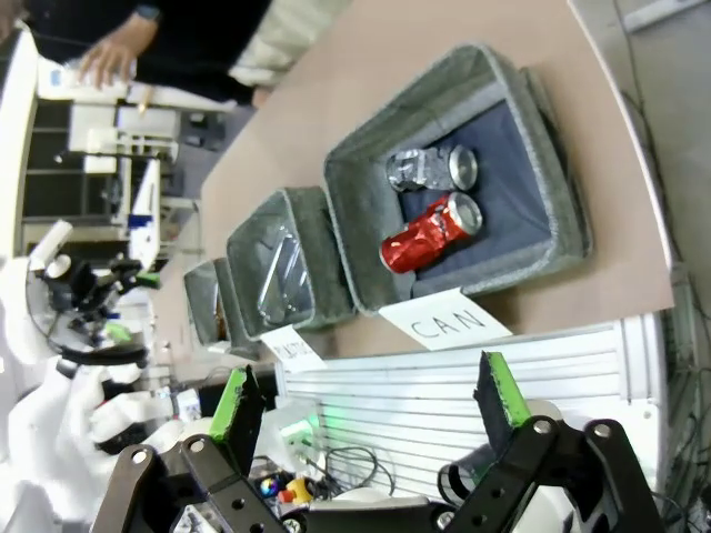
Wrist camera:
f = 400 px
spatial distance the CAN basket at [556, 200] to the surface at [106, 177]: 218 inches
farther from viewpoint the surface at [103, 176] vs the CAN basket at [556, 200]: The surface at [103, 176]
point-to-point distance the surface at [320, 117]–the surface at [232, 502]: 28 inches
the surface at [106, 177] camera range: 177 inches
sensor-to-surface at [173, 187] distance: 163 inches
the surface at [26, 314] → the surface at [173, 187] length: 163 inches
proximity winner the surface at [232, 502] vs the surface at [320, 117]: The surface at [232, 502]
